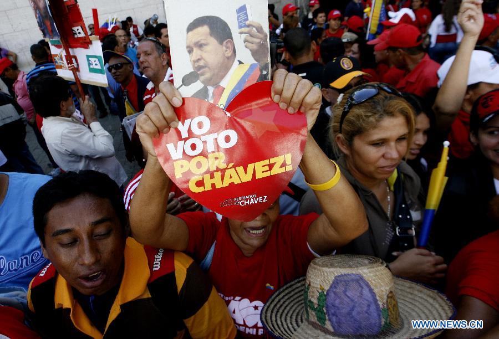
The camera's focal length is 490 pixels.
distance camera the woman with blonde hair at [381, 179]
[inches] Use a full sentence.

The camera sees the woman with blonde hair at [381, 179] at a depth of 53.3 in.

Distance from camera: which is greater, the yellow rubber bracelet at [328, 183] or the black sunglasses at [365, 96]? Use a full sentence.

Measured from the camera, the farther of the yellow rubber bracelet at [328, 183] and the black sunglasses at [365, 96] is the black sunglasses.

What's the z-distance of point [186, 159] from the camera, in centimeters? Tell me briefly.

From the lens, point [186, 159] is about 94.8 cm away.

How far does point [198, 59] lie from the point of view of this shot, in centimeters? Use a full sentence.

Relative to the camera, point [198, 59] sits at a depth of 93.6 cm.

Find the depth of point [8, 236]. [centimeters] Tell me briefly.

The distance between the lens and point [8, 236] is 134.3 cm.

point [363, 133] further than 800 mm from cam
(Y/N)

Y

